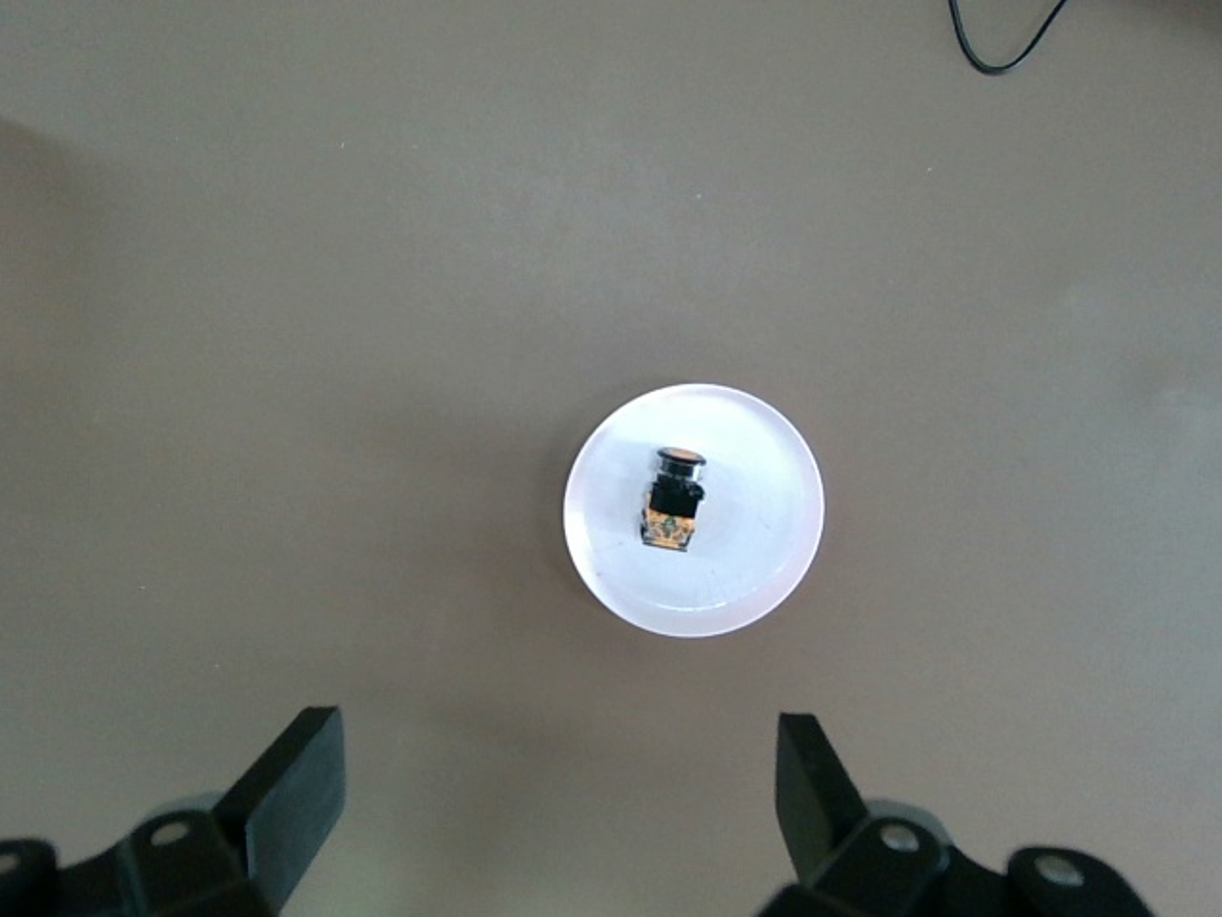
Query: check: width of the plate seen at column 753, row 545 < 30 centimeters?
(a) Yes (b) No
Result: (a) Yes
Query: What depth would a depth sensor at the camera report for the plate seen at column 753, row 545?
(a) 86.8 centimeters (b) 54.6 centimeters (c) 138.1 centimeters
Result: (b) 54.6 centimeters
